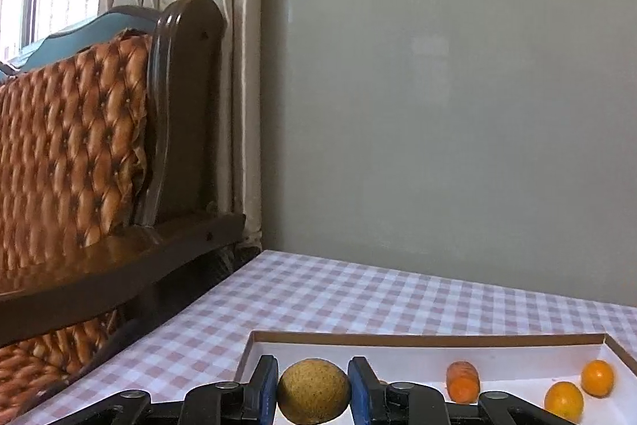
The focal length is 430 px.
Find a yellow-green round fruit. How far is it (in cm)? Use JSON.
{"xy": [312, 394], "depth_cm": 13.0}
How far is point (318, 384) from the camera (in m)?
0.13
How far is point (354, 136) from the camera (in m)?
0.62
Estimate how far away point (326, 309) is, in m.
0.48
